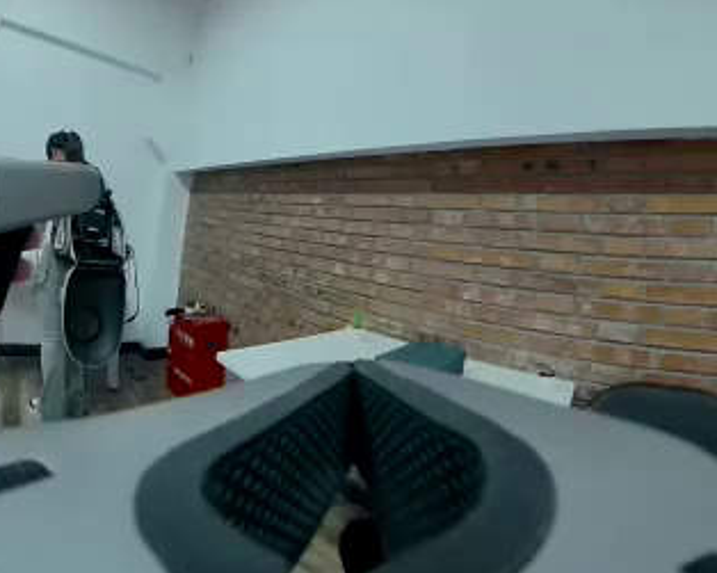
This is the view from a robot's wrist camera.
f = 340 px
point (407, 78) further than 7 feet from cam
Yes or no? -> no
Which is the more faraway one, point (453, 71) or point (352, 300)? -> point (352, 300)
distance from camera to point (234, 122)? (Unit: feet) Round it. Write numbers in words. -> five feet
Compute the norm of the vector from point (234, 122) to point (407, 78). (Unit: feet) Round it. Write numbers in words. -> four feet
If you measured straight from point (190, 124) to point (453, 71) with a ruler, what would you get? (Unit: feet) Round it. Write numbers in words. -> six feet
